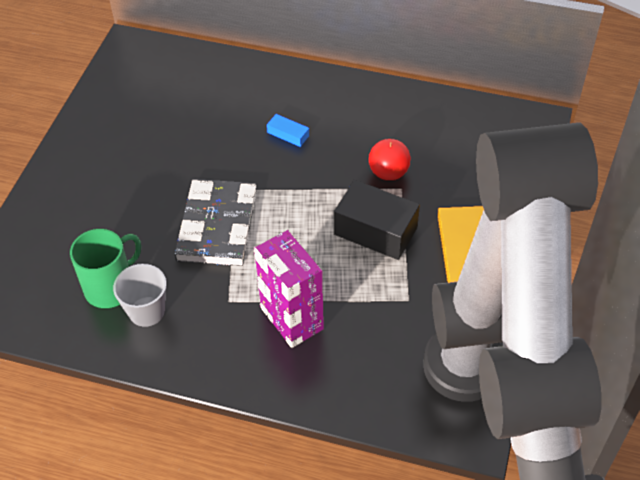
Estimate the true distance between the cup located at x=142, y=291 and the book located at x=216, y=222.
0.19 m.
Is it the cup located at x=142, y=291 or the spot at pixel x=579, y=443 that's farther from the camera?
The cup located at x=142, y=291.
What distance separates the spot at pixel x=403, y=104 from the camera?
1.99 m.
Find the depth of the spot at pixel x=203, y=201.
1.81 m.
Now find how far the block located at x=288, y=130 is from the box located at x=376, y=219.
0.31 m.
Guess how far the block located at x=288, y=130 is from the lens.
1.92 m.
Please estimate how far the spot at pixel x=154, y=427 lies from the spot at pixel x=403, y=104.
1.04 m.
